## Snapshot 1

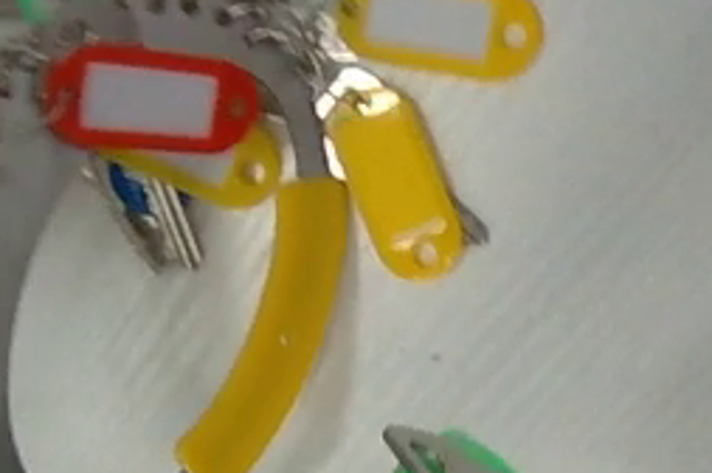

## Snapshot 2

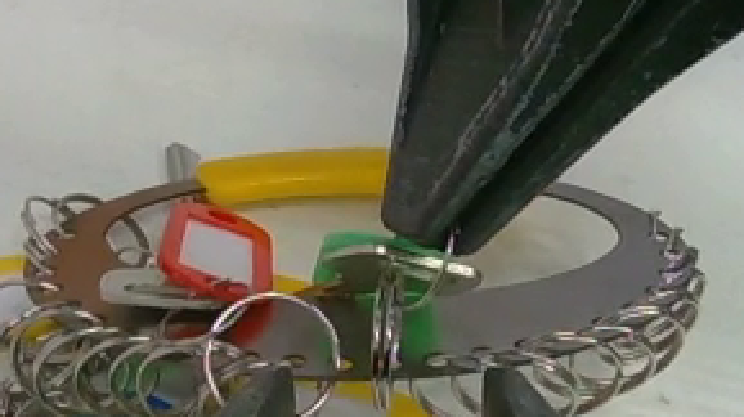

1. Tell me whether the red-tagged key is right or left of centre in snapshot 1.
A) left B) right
A
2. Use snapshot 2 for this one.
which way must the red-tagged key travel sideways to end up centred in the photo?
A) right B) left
A
